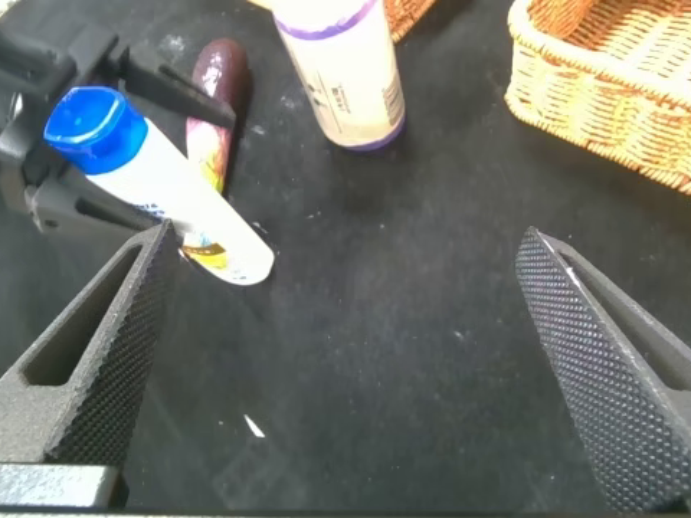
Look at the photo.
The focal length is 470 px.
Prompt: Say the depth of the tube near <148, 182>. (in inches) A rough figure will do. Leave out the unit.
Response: 9

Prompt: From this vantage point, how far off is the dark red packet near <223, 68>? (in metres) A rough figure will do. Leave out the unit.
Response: 0.39

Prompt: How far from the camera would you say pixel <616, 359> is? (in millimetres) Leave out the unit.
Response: 82

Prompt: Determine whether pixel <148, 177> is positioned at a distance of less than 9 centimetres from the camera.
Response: Nope.

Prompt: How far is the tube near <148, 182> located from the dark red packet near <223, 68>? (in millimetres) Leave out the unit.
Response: 206

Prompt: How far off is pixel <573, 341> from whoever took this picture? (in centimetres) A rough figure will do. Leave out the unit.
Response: 10

